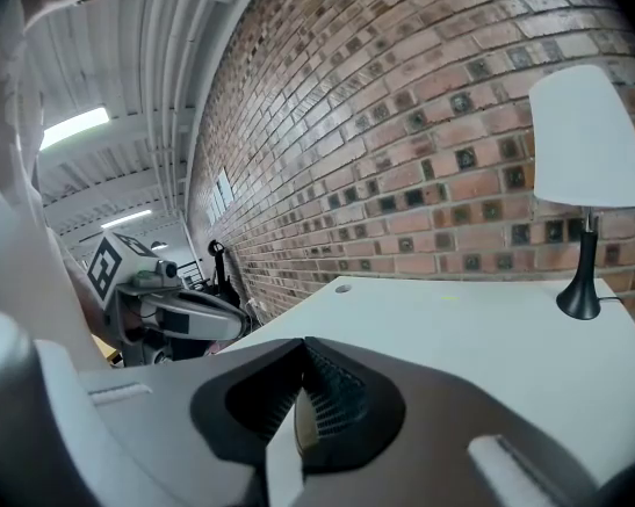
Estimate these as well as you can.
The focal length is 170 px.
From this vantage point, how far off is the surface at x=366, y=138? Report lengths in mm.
Looks like 436 millimetres.
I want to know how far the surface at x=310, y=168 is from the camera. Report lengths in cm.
Around 61.8 centimetres.
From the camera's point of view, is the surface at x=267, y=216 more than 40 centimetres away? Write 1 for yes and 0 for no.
1
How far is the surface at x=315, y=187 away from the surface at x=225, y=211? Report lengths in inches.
It's about 47.1 inches.
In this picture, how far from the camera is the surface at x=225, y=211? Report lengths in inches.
Maybe 58.1 inches.
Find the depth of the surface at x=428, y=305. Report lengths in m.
I'd say 0.355 metres.
